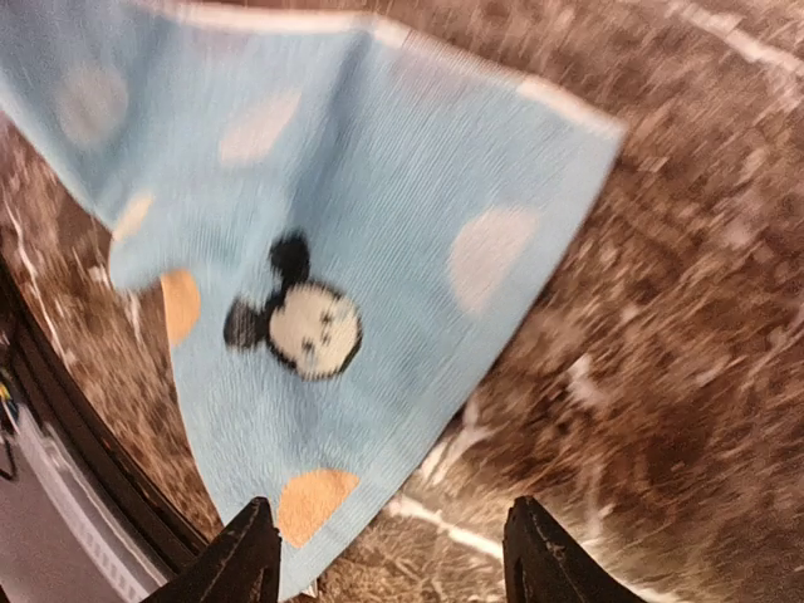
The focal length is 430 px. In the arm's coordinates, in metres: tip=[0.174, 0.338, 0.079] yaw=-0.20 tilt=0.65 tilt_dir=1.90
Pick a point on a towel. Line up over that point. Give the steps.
Towel: at (349, 197)
Where the gripper would land: (453, 459)
Error right in the picture ≈ -0.039 m
Error up in the picture ≈ 0.101 m
Picture right, in the arm's axes = (cos(yaw), sin(yaw)) = (cos(-0.20), sin(-0.20)) = (0.980, -0.199)
Picture up, in the arm's axes = (-sin(yaw), cos(yaw)) = (0.199, 0.980)
Move = error right × picture right + error up × picture up = -0.039 × (0.980, -0.199) + 0.101 × (0.199, 0.980) = (-0.018, 0.107) m
New position = tip + move = (0.174, 0.338) + (-0.018, 0.107) = (0.156, 0.445) m
Length of the move = √((-0.018)² + 0.107²) = 0.109 m
Lined up to begin with (within 0.02 m)? 0.109 ≥ 0.02, so no
